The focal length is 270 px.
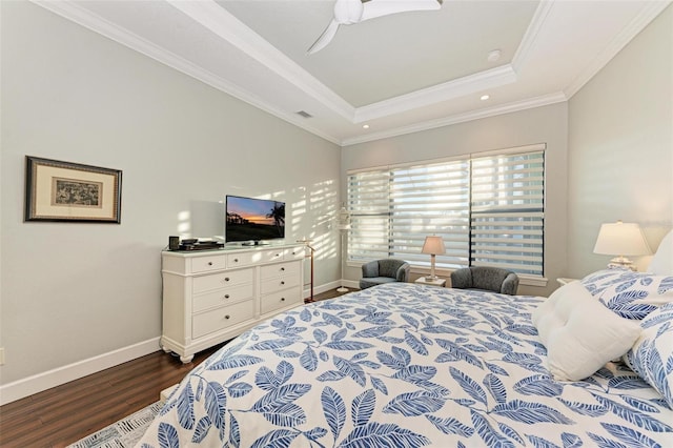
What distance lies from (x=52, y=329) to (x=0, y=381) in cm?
36

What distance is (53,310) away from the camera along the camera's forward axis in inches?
81.4

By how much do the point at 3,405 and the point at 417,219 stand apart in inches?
186

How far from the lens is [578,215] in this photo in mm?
3191

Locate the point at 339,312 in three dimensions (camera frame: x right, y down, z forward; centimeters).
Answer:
(2, 55, 168)

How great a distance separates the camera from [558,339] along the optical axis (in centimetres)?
111

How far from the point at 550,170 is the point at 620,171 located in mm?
1150

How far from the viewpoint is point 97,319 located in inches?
90.4

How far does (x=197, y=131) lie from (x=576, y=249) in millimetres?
4602

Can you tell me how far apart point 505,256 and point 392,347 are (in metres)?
3.41

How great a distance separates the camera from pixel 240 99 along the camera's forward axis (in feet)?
11.4

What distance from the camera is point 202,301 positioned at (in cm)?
253

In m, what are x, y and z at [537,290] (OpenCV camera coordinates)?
(2.72, 0.90, 3.66)

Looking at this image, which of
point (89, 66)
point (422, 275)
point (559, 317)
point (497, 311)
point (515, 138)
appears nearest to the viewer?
point (559, 317)

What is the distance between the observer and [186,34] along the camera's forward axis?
7.87 feet

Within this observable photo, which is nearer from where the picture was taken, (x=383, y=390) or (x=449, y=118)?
(x=383, y=390)

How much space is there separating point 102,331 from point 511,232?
477 cm

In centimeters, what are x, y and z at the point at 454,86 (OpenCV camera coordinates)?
(155, -179, 354)

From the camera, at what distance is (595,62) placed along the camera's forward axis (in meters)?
2.73

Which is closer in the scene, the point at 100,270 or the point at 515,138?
the point at 100,270

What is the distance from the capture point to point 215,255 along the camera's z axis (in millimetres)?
2611

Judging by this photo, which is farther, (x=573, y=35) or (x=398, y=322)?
(x=573, y=35)

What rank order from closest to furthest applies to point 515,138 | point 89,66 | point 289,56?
point 89,66 → point 289,56 → point 515,138
